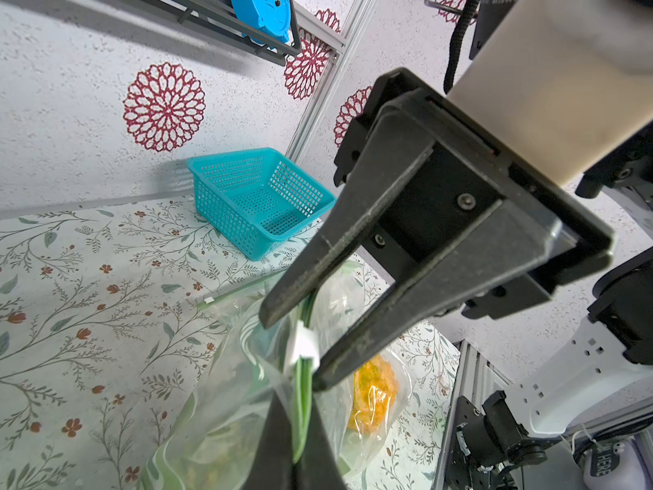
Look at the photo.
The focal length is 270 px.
Which is more close to camera, the spot at 307,250 or the spot at 298,113?
Options: the spot at 298,113 | the spot at 307,250
the spot at 307,250
Camera distance of the spot at 230,278?
Options: 51.4 centimetres | 102.5 centimetres | 25.8 centimetres | 204.5 centimetres
51.4 centimetres
depth from camera for the spot at 527,105
Options: 9.2 centimetres | 3.8 centimetres | 5.9 centimetres
9.2 centimetres
Distance from camera: which is greater, the spot at 523,157 or the spot at 473,406?
Options: the spot at 523,157 | the spot at 473,406
the spot at 473,406
